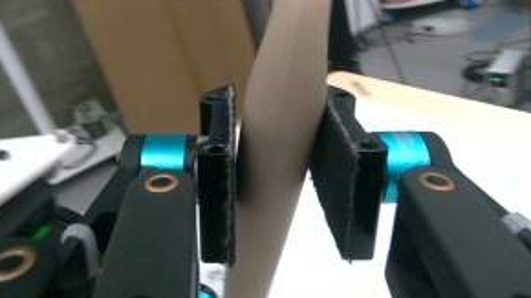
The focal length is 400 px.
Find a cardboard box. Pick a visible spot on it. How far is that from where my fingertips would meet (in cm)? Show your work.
Where the fingertips would meet: pixel (263, 134), depth ≈ 11.2 cm
Cardboard box: pixel (160, 8), depth ≈ 182.1 cm
Ahead = object depth − fingertip depth = 182.1 − 11.2 = 170.9 cm
Right of the fingertips ≈ -33.5 cm
Down from the fingertips ≈ -45.3 cm
Total distance = √(ahead² + right² + down²) = √(170.9² + (-33.5)² + (-45.3)²) = 179.9 cm
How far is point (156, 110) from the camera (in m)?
1.95
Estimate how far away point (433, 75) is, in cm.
193.9
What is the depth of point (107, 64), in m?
1.81
